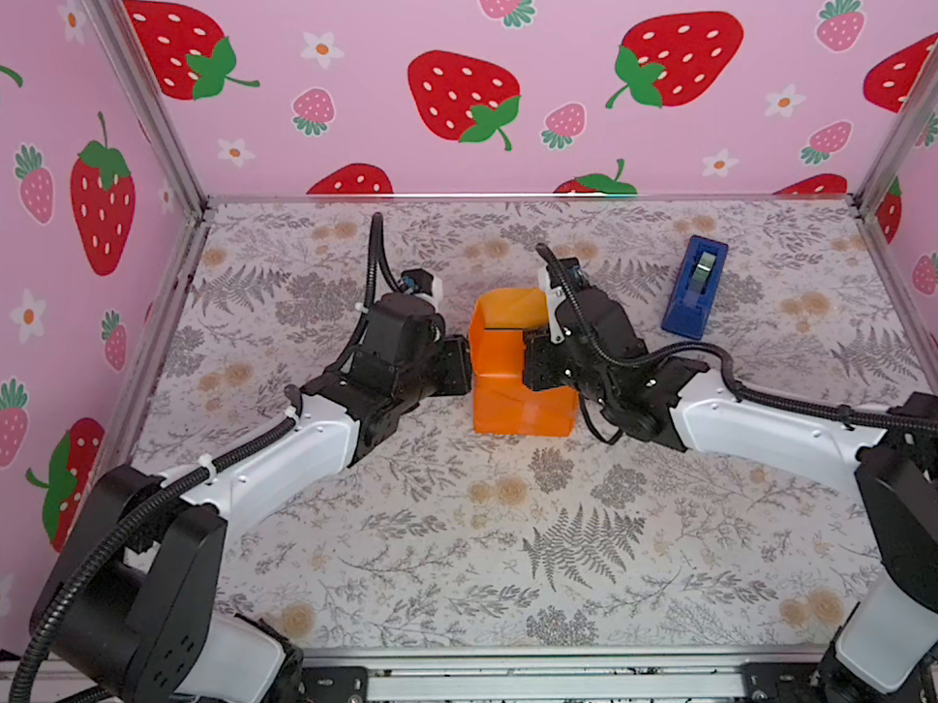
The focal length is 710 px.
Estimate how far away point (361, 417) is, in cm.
62.9
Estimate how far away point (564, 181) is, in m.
1.252
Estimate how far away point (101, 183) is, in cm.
99.2
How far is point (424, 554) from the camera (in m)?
0.860
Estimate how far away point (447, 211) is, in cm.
123.1
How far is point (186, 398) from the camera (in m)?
0.997
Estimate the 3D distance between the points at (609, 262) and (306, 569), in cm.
63.5
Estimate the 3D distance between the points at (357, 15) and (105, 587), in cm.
80.2
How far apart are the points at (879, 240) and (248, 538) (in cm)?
112.6
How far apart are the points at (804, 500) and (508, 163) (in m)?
0.683
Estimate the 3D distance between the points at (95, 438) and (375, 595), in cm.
46.3
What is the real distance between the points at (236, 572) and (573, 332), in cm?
51.6
